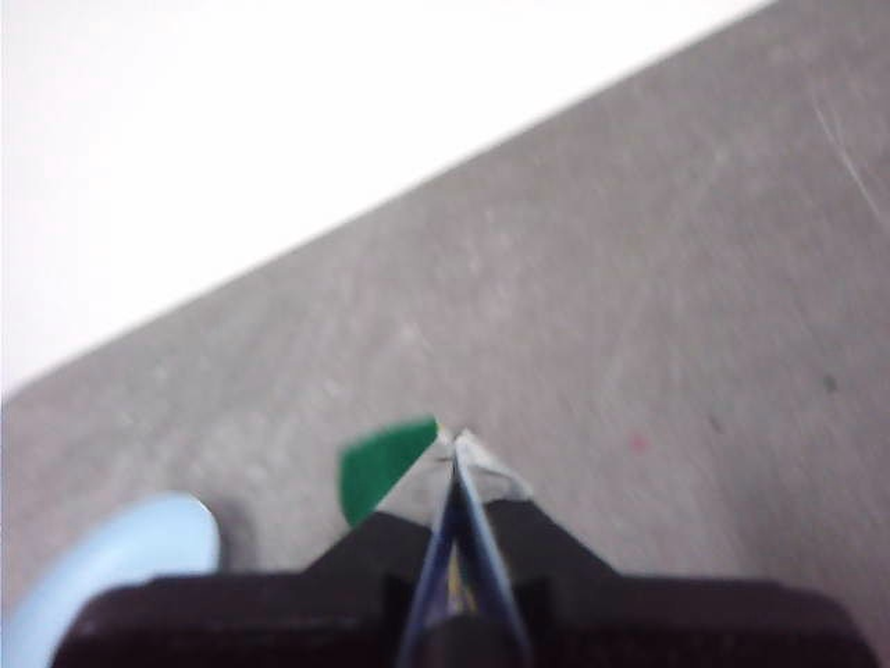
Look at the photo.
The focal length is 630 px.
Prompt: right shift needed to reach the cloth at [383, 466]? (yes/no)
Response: no

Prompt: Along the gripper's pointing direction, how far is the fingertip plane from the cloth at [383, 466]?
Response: 7.1 in

